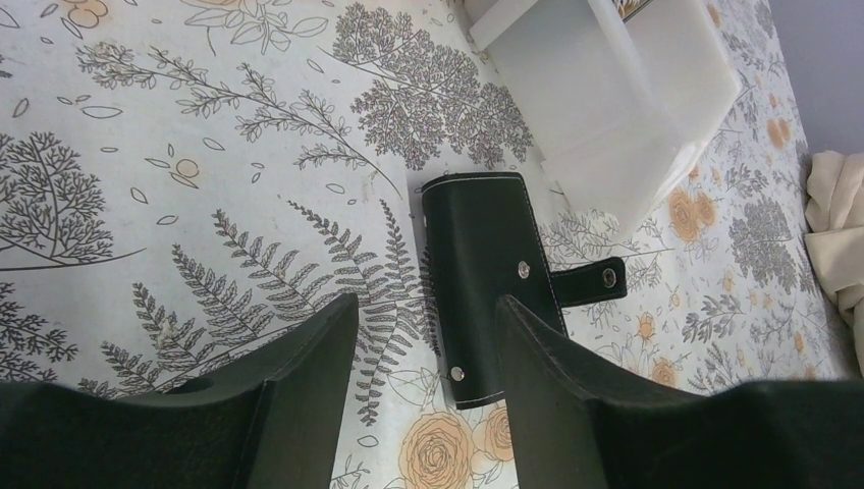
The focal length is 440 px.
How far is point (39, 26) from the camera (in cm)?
14.8
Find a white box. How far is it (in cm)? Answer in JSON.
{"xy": [611, 92], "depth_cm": 22.0}
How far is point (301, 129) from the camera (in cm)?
19.2
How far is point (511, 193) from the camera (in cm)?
22.9
